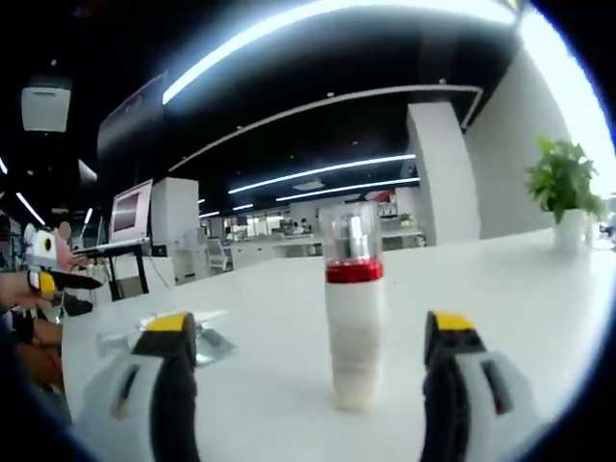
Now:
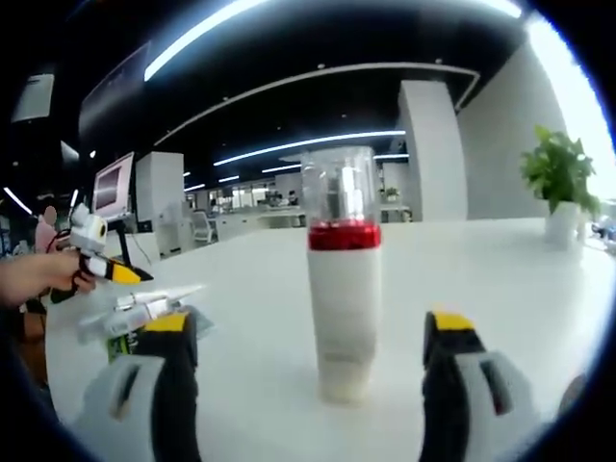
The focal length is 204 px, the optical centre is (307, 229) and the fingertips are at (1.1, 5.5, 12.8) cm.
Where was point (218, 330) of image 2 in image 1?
[239, 352]
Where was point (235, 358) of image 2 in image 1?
[254, 376]
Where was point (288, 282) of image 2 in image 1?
[304, 308]
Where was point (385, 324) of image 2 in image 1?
[393, 342]
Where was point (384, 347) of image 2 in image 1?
[391, 360]
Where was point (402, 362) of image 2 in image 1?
[409, 373]
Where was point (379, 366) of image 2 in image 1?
[386, 376]
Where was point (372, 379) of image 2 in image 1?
[379, 388]
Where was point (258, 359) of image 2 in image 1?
[276, 377]
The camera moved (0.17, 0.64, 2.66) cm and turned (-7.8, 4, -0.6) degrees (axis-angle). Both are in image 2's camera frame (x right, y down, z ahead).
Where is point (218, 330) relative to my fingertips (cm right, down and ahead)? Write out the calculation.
Match in image 1: (239, 352)
Lens distortion: too large to triangulate
Estimated depth ≈ 22.6 cm
Right of the camera ≈ -11.6 cm
Down from the camera ≈ 13.4 cm
Offset = (right, down, depth) - fingertips = (-11.6, 13.4, 22.6) - (1.1, 5.5, 12.8) = (-12.7, 7.9, 9.8) cm
Would closing now pinch that exact spot? no
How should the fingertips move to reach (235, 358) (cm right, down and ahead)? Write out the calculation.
Match in image 1: (254, 376)
Lens distortion: too large to triangulate
Estimated depth ≈ 17.2 cm
Right of the camera ≈ -7.5 cm
Down from the camera ≈ 13.6 cm
Offset = (right, down, depth) - fingertips = (-7.5, 13.6, 17.2) - (1.1, 5.5, 12.8) = (-8.6, 8.1, 4.4) cm
Would closing now pinch that exact spot? no
